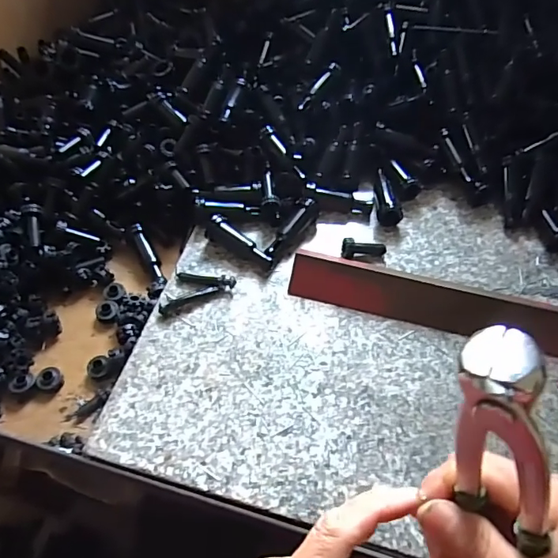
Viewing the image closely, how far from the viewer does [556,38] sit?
471mm

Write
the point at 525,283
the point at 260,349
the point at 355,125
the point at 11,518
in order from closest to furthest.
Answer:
the point at 260,349 → the point at 525,283 → the point at 355,125 → the point at 11,518

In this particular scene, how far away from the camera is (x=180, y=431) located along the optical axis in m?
0.341

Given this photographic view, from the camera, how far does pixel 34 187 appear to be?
0.439 metres

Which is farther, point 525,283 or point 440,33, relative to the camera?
point 440,33

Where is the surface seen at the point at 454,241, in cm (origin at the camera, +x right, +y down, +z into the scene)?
(16.5, -3.5, 45.3)

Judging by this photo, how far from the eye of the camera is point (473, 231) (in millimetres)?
462

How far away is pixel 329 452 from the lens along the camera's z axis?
0.336 m

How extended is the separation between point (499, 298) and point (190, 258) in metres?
0.265

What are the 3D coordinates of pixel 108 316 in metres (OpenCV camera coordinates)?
(-0.145, 0.032, 0.410)

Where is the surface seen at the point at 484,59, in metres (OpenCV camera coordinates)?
(0.209, -0.223, 0.490)

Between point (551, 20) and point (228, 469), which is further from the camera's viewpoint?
point (551, 20)

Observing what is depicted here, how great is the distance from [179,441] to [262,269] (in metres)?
0.158

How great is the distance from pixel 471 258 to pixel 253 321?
0.211m

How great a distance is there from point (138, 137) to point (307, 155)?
0.539ft

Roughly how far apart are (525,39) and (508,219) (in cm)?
19.1

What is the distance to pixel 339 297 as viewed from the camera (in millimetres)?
407

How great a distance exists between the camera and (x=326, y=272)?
40.5cm

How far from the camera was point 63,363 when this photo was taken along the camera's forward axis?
398 millimetres

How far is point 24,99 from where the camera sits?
50.3 centimetres

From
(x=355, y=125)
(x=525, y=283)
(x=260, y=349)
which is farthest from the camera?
(x=355, y=125)

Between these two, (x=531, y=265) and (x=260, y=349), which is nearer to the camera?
(x=260, y=349)

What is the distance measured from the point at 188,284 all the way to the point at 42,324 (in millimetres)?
124
